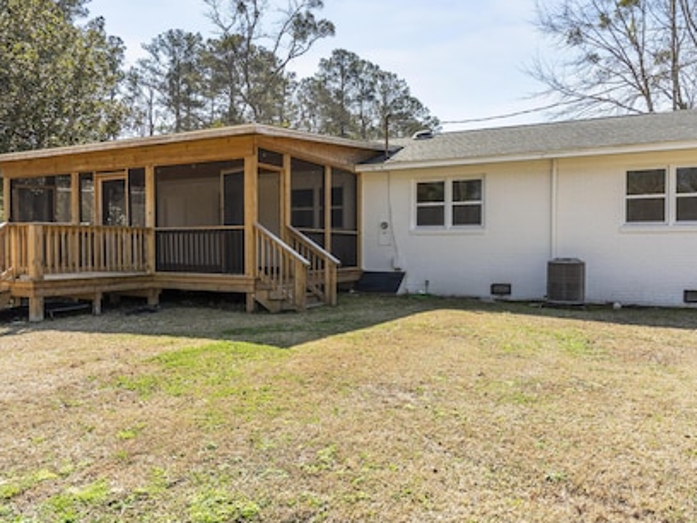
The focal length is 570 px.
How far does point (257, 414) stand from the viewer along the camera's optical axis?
13.1 ft

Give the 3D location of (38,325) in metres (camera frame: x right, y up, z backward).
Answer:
(-4.41, -0.91, -8.12)

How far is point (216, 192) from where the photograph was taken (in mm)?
13404

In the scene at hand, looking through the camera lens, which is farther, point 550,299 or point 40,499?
point 550,299

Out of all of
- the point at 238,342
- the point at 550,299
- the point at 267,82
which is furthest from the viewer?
the point at 267,82

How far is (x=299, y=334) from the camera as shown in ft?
22.9

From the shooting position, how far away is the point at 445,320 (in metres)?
8.06

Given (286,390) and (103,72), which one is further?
(103,72)

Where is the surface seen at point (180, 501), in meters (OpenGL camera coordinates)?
(-0.80, -1.13, -2.73)

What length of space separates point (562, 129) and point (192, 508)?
11.1 m

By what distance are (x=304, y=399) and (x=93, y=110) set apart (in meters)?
19.2

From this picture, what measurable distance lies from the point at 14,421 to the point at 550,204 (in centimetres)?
904

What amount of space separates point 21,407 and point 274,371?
1.98m

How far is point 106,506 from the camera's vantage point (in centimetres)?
269

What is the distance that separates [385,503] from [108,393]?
9.08ft

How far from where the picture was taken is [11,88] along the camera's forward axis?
17104mm

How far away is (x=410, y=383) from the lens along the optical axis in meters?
4.77

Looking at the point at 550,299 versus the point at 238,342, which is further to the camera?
the point at 550,299

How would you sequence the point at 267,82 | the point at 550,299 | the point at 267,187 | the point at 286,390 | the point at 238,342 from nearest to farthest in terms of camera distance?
the point at 286,390 → the point at 238,342 → the point at 550,299 → the point at 267,187 → the point at 267,82

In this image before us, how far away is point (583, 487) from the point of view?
2.87 metres

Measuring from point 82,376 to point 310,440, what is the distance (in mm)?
2633

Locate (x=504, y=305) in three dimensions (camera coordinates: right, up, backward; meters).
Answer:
(2.70, -0.75, -10.01)

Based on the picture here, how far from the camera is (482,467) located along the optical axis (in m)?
3.12
